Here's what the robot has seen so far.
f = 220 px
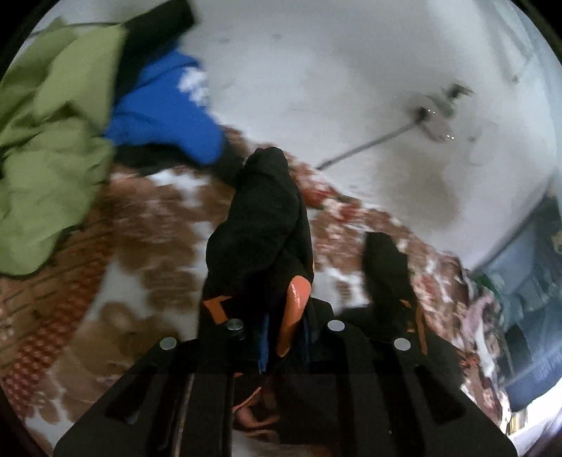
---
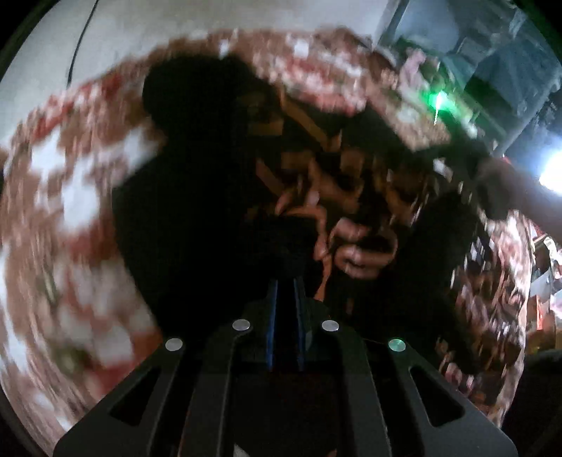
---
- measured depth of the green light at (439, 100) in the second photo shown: 18.9cm
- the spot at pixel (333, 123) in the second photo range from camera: 33.0cm
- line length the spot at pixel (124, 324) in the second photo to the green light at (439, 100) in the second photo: 44.4cm
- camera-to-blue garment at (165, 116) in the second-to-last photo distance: 28.6cm
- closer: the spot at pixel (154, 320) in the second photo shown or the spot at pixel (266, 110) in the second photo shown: The spot at pixel (154, 320) in the second photo shown
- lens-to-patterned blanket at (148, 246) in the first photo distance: 27.2cm
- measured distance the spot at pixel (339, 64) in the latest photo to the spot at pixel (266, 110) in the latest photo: 51.7cm
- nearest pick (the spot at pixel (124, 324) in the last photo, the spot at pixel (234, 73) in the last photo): The spot at pixel (124, 324) in the last photo
